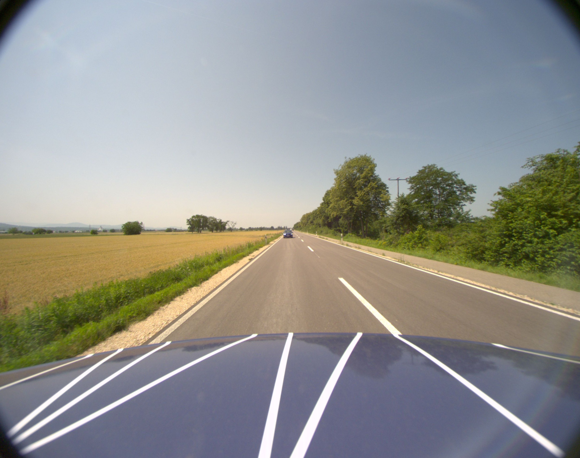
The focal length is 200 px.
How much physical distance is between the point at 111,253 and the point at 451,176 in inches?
2213

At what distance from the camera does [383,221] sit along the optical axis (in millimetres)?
32947

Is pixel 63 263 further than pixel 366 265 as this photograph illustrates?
Yes

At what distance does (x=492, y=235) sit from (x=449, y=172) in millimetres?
40787

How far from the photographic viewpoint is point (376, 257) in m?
12.2

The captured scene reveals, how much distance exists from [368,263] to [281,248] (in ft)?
30.3

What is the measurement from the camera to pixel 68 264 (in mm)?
14966

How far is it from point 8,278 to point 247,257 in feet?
40.1

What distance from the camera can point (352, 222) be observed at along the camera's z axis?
52.0 m

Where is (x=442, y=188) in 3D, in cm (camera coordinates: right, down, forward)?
(3170, -891, 4272)

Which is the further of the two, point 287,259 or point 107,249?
point 107,249

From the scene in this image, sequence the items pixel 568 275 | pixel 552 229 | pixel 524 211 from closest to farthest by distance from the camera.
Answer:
1. pixel 568 275
2. pixel 552 229
3. pixel 524 211

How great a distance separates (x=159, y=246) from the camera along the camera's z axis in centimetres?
2975

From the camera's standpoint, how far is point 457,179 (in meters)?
40.2

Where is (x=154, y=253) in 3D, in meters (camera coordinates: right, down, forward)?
(-14.45, 2.29, 21.51)

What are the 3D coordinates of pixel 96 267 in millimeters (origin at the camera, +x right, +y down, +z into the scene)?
(-12832, 2413, 13439)

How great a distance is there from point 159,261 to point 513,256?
801 inches

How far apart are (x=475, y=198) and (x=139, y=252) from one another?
54745 mm

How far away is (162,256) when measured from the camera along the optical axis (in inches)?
743

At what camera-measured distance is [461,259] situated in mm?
10483

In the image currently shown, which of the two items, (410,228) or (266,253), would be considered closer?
(266,253)

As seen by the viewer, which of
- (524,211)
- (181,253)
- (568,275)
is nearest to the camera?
(568,275)

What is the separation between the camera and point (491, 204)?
30.7 feet
